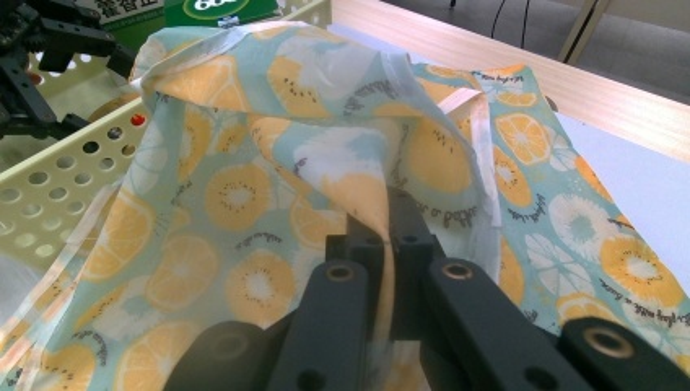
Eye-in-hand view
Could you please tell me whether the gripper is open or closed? The gripper appears to be closed on a fold of the fabric.
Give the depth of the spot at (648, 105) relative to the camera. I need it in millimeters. 319 millimeters
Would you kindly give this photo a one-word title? Citrus
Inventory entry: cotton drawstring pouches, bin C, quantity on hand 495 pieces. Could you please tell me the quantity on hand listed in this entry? The listed quantity on hand is 495 pieces.
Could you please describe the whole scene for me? A dark gripper in the foreground is holding a pale blue-green fabric item printed with orange and yellow fruit slices, above a light-coloured tabletop. A pale yellow basket with round holes stands on the left, with some green packaging behind it and part of another dark mechanical device beside it.
